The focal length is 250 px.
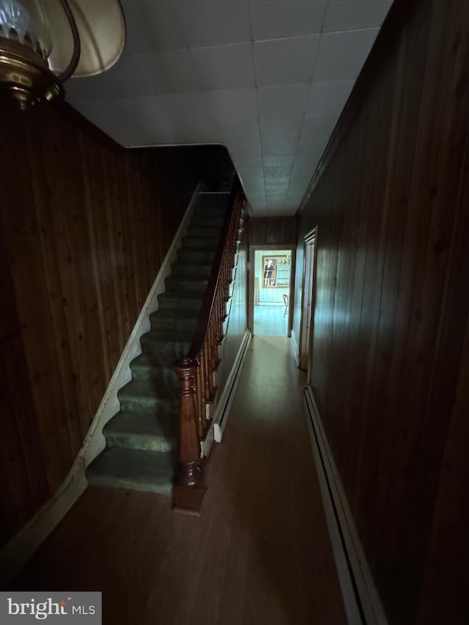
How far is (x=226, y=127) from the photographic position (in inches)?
67.6

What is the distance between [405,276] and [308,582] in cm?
151

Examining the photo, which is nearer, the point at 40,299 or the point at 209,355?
the point at 40,299

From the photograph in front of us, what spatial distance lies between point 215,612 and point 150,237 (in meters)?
2.80

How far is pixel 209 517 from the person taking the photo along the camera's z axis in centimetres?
159

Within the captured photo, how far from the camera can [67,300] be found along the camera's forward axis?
5.29 feet

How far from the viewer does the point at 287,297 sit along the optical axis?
9180 mm

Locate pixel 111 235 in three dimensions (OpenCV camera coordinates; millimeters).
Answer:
(-1004, -625, 2066)

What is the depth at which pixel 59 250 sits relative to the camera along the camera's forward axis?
1.55 metres

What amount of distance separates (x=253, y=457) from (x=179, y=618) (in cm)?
104

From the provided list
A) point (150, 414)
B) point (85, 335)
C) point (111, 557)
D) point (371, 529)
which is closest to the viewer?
point (371, 529)

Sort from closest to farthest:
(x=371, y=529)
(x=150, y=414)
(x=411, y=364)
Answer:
1. (x=411, y=364)
2. (x=371, y=529)
3. (x=150, y=414)

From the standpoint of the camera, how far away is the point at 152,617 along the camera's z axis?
1136mm

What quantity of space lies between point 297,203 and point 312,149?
1.93 metres

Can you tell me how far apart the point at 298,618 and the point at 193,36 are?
2497 mm

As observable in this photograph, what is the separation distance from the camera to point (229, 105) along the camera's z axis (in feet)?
4.80

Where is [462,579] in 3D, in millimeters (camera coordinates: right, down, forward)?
(558, 654, 622)

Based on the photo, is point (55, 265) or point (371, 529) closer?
point (371, 529)

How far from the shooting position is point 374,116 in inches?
48.6

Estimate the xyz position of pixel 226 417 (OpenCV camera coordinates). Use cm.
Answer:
(-8, 106, 257)

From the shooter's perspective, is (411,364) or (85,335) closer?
(411,364)

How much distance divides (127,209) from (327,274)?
74.3 inches

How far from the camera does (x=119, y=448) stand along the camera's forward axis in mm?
2004
